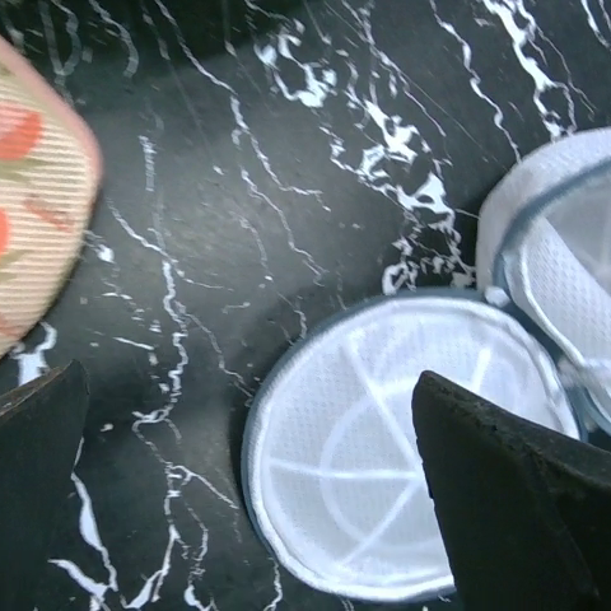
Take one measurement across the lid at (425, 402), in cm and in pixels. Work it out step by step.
Physical span ≈ 15.2 cm
Edge pixels: (288, 569), (501, 311)
Apparent span = √((501 - 288)² + (569 - 311)²) = 335 px
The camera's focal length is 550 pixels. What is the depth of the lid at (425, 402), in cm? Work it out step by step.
Distance from the camera = focal length · physical span / apparent span = 550 · 15.2 / 335 = 25.0 cm
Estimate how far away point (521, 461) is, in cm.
8.6
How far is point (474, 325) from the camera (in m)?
0.243
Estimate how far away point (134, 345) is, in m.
0.262
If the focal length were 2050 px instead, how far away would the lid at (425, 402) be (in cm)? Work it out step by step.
Distance from the camera = focal length · physical span / apparent span = 2050 · 15.2 / 335 = 93.0 cm
